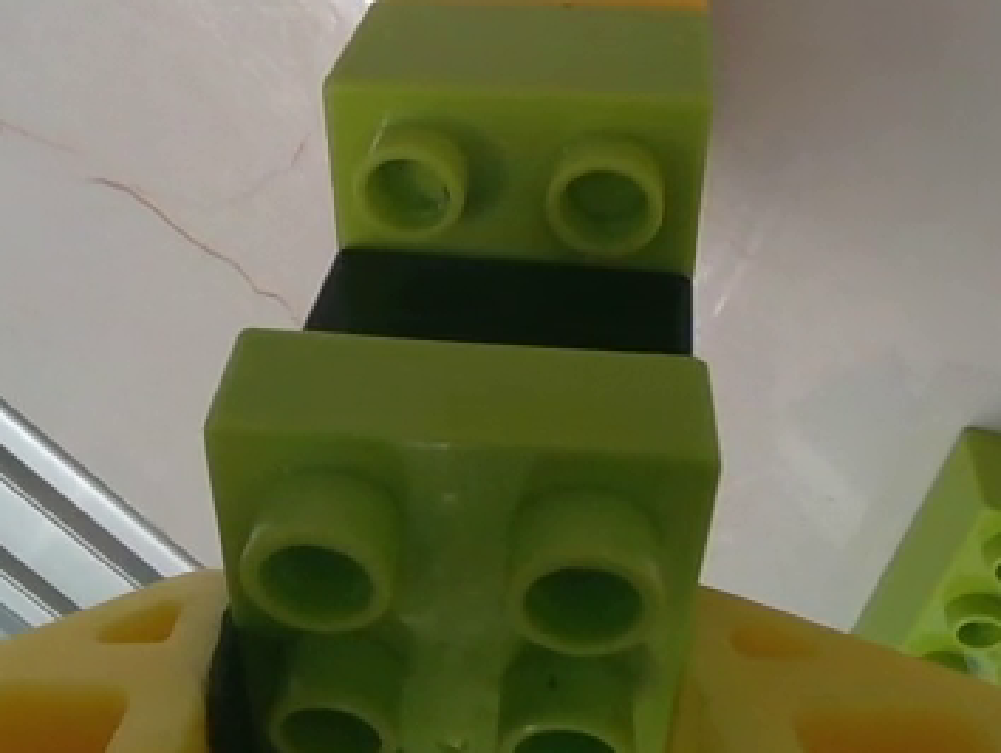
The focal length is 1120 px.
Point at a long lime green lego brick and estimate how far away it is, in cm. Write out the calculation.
Pixel: (493, 128)
Edge pixels: (329, 119), (705, 143)
Apparent size = √((705 − 329)² + (143 − 119)²) = 377 px
Actual size ≈ 3.0 cm
Depth = focal length × actual size ÷ apparent size = 1120 × 3.0 ÷ 377 = 8.9 cm
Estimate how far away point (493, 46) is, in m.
0.096
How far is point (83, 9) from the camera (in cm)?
18.2
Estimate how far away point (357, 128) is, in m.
0.091
